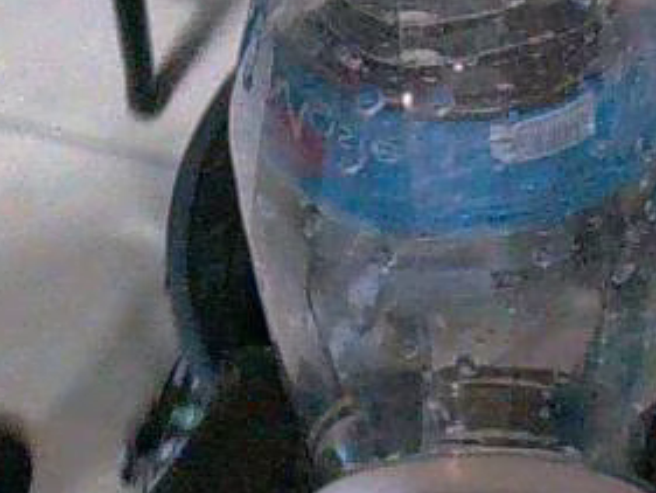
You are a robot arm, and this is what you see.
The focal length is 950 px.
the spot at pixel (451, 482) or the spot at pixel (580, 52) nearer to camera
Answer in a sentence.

Out of the spot at pixel (451, 482) and the spot at pixel (580, 52), closest to the camera is the spot at pixel (451, 482).

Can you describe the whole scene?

A clear plastic bottle with a mostly blue label fills much of the view, with small droplets or bubbles visible on it. Behind it on the left are dark, curved shapes against a pale surface. A pale, rounded shape sits at the bottom edge, and the picture is somewhat blurry and grainy.

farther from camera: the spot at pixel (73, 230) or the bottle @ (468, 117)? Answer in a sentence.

Of the spot at pixel (73, 230) and the bottle @ (468, 117), the one with the larger depth is the spot at pixel (73, 230).

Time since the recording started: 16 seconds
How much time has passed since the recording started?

16 seconds have passed since the recording started.

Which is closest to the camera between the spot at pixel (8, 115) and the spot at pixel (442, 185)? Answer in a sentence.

Between the spot at pixel (8, 115) and the spot at pixel (442, 185), the lens is nearest to the spot at pixel (442, 185).

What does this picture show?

It shows a close-up of a transparent bottle with a blue label, next to dark objects and a pale surface.

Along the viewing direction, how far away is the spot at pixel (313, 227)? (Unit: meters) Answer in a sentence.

The camera depth at the spot at pixel (313, 227) is 0.083 m.

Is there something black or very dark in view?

Yes, there are dark shapes on the left side.

